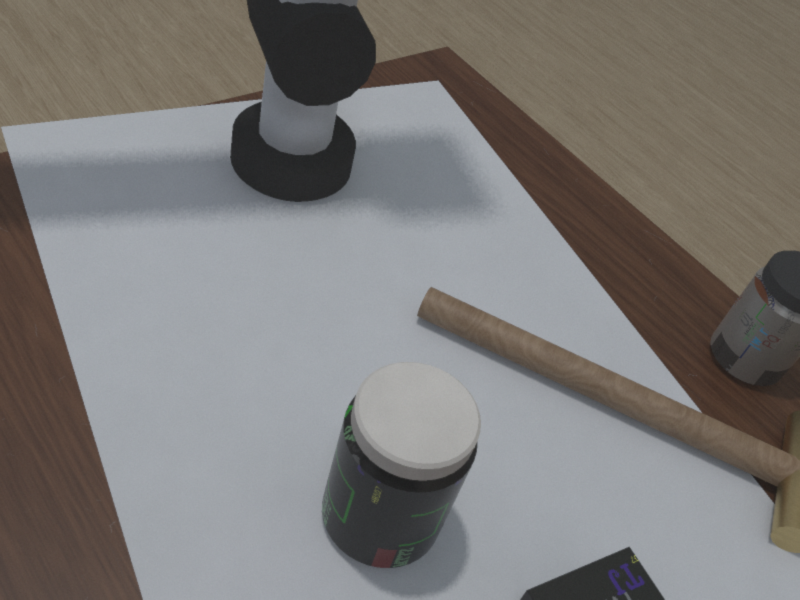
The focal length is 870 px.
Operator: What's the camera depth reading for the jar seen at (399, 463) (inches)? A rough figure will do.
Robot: 17 inches
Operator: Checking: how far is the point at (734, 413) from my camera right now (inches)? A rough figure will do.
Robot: 26 inches
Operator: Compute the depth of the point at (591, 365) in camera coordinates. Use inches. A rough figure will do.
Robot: 25 inches
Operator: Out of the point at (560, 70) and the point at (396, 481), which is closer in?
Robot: The point at (396, 481)
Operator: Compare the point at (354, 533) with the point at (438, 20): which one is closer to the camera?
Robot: The point at (354, 533)
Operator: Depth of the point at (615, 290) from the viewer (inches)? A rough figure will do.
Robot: 29 inches
